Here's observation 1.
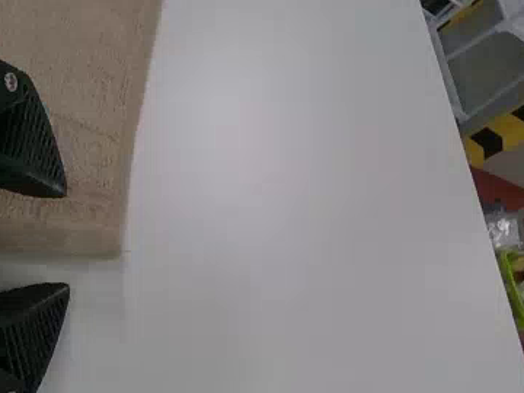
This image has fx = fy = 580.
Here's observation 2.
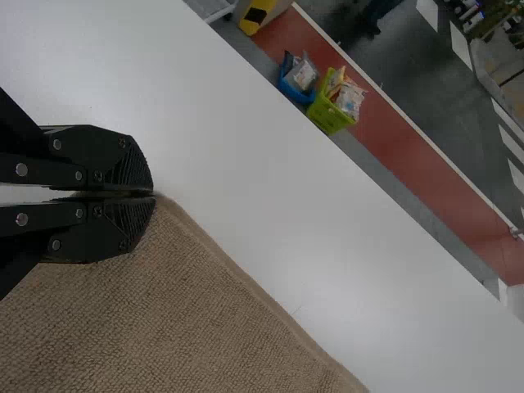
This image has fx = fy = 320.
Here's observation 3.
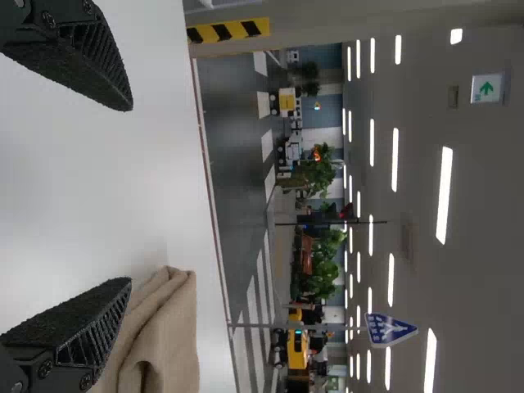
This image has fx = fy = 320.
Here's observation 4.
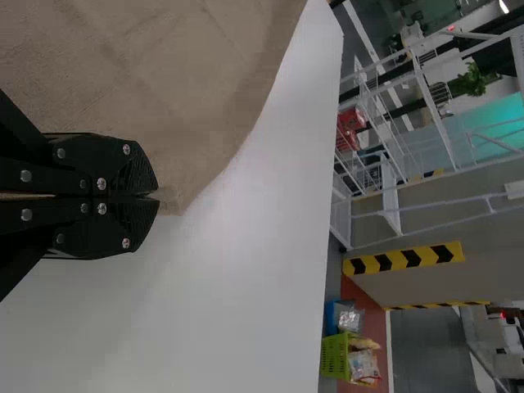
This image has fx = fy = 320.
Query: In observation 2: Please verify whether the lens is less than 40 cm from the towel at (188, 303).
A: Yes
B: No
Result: A
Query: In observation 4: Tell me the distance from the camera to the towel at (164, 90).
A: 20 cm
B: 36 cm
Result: B
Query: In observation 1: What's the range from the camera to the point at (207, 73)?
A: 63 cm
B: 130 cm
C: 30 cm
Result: C
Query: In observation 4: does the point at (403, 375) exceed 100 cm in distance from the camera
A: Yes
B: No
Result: A
